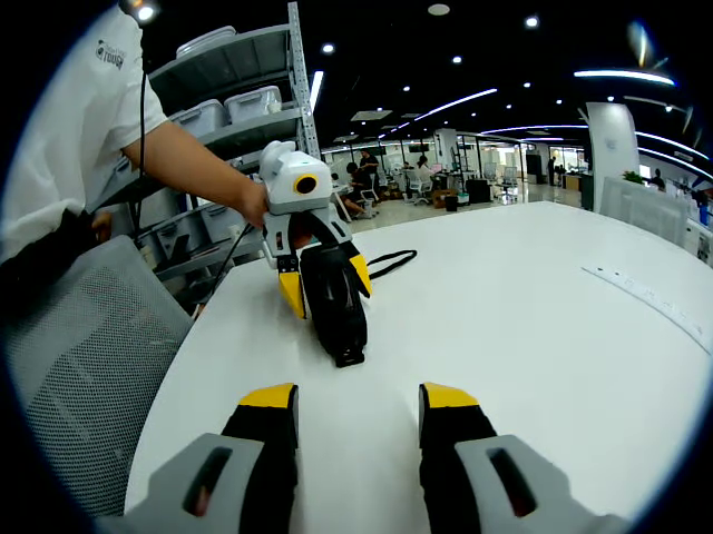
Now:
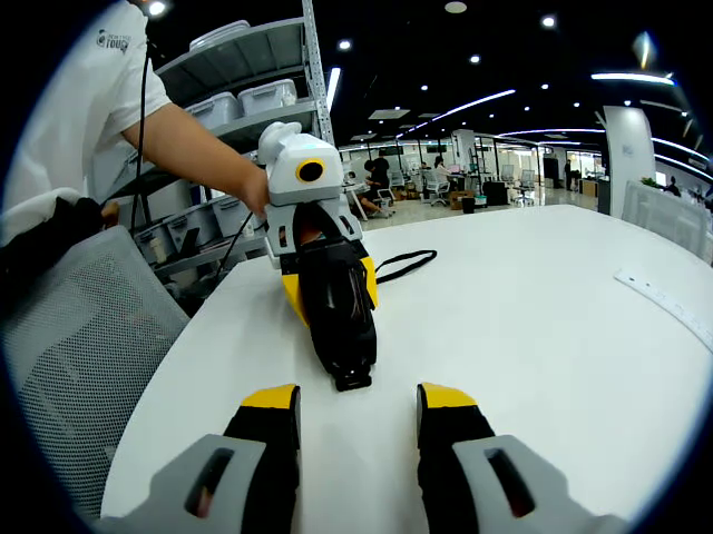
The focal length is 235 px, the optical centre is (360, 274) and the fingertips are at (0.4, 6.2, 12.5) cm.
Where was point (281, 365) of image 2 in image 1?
[280, 363]
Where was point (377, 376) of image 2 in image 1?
[370, 360]
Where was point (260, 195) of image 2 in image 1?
[258, 205]
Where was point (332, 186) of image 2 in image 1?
[325, 197]
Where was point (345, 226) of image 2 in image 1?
[337, 230]
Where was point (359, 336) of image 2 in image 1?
[350, 321]
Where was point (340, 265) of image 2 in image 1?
[338, 265]
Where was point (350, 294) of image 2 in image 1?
[344, 288]
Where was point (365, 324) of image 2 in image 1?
[356, 312]
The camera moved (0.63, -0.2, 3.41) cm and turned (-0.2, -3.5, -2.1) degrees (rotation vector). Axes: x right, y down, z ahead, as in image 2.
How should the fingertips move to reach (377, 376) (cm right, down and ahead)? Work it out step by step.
In image 1: (370, 360)
Lens distortion: too large to triangulate
Estimated depth ≈ 15.2 cm
Right of the camera ≈ 1.2 cm
Down from the camera ≈ 7.1 cm
Offset = (right, down, depth) − fingertips = (1.2, 7.1, 15.2) − (0.4, 6.2, 12.5) = (0.8, 0.9, 2.7) cm
Would the fingertips close on that exact spot? no
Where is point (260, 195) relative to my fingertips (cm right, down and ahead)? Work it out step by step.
In image 1: (258, 205)
Lens distortion: small
Without the rotation = (258, 205) rotated by (0.2, 3.5, 2.1) degrees = (277, 202)
Disparity in x = 277 − 260 = 17 px
Pixels from centre = 277 − 360 = -83 px
Depth = (focal length × move right − pixels from centre × move ahead) ÷ disparity = (235 × 0.63 − (-83) × 3.41) ÷ 17 = (148.05 − (-283.03)) ÷ 17 = 431.08 ÷ 17 = 25.4 cm
Right of the camera ≈ -12.1 cm
Down from the camera ≈ -9.6 cm
Offset = (right, down, depth) − fingertips = (-12.1, -9.6, 25.4) − (0.4, 6.2, 12.5) = (-12.5, -15.8, 12.9) cm
Would the fingertips close on that exact spot? no
